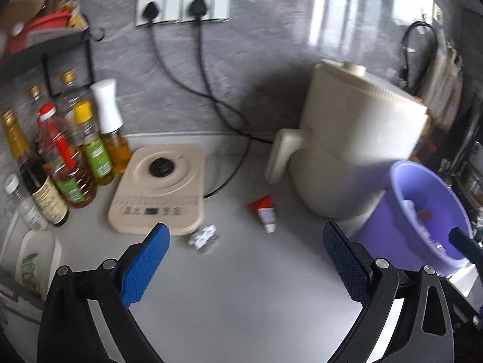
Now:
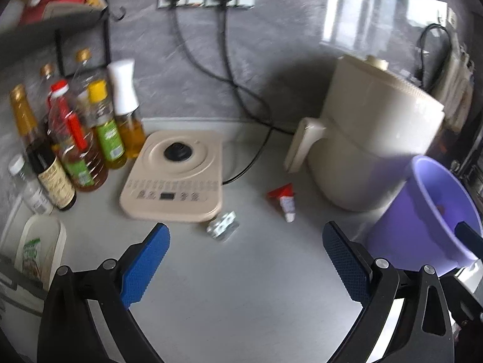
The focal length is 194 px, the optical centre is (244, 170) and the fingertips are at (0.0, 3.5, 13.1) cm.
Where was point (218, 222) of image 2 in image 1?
[199, 235]
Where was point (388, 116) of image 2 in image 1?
[365, 124]
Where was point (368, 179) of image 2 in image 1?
[348, 187]
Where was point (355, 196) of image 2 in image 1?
[336, 204]
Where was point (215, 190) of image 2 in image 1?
[196, 204]
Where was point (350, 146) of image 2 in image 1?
[328, 156]
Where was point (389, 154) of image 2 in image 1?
[369, 162]
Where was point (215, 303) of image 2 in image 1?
[199, 311]
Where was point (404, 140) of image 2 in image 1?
[384, 146]
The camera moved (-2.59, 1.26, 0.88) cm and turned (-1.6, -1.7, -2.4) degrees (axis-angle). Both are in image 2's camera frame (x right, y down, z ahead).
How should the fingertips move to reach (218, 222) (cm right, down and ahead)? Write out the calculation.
Match in image 1: (199, 235)
Lens distortion: too large to triangulate
Depth ≈ 26.6 cm
Right of the camera ≈ -3.7 cm
Down from the camera ≈ 7.4 cm
From the fingertips = (right, down, depth) - fingertips = (-3.7, 7.4, 26.6) - (0.0, 3.5, 13.1) = (-3.7, 3.9, 13.5) cm
If I closed now, would that point be between the fingertips? no
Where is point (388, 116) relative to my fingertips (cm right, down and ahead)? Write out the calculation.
Match in image 1: (365, 124)
Lens distortion: too large to triangulate
Depth ≈ 20.0 cm
Right of the camera ≈ 19.2 cm
Down from the camera ≈ -7.2 cm
From the fingertips = (right, down, depth) - fingertips = (19.2, -7.2, 20.0) - (0.0, 3.5, 13.1) = (19.2, -10.7, 6.9) cm
If I closed now, would that point be between the fingertips? no
